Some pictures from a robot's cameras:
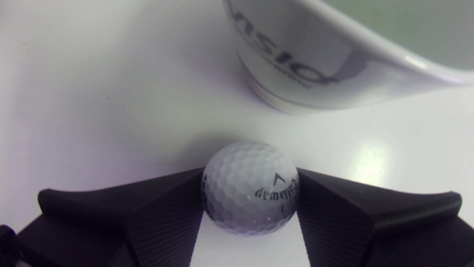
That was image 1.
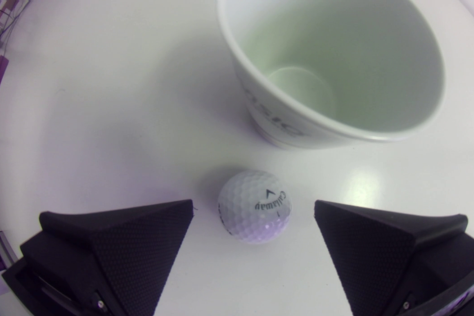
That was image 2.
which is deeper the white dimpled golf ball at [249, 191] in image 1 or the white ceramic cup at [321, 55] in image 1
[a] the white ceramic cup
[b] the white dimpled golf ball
b
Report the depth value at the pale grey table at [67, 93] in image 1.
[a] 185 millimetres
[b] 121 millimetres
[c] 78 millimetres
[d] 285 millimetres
b
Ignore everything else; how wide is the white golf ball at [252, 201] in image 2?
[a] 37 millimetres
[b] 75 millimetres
a
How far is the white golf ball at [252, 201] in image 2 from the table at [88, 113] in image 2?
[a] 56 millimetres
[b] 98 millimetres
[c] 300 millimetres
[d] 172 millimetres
d
